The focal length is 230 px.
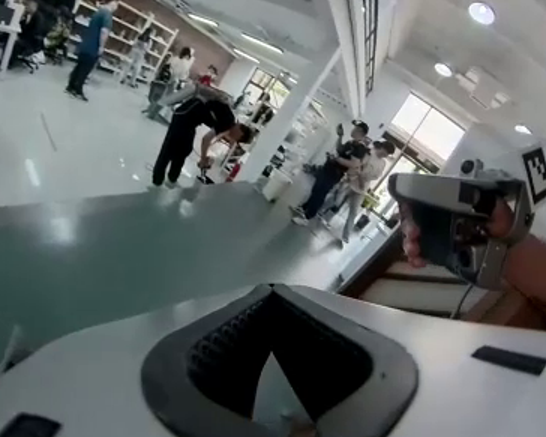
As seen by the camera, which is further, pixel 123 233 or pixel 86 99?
pixel 86 99

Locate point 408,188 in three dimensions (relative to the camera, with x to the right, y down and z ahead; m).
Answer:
(0.124, -0.024, 0.189)

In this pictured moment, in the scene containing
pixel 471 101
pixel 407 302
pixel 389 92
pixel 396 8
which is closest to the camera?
pixel 407 302

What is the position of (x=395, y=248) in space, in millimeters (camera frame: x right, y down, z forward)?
(1038, 283, 1846)

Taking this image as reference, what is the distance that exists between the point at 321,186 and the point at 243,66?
15.162ft

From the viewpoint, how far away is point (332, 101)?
6.67 m

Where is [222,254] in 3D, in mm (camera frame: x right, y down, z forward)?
(-385, 284, 1754)

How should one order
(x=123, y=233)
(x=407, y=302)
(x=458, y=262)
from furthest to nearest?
1. (x=407, y=302)
2. (x=123, y=233)
3. (x=458, y=262)

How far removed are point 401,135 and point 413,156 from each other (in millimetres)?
828

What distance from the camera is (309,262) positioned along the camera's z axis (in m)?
2.46

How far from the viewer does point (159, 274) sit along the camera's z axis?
50.02 inches

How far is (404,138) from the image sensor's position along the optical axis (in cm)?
682.1

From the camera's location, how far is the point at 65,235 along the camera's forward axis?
3.318 ft

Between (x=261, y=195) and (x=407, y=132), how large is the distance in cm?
644.0

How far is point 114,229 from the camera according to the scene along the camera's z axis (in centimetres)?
128.2

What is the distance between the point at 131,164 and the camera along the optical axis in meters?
2.43

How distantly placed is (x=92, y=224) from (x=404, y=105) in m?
8.62

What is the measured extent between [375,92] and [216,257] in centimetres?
774.8

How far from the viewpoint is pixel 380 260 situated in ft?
6.31

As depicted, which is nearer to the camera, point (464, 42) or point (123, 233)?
point (123, 233)

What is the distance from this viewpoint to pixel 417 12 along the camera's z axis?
388.8 centimetres

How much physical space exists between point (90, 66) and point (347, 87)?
15.777ft

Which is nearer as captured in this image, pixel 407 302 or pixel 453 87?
pixel 407 302
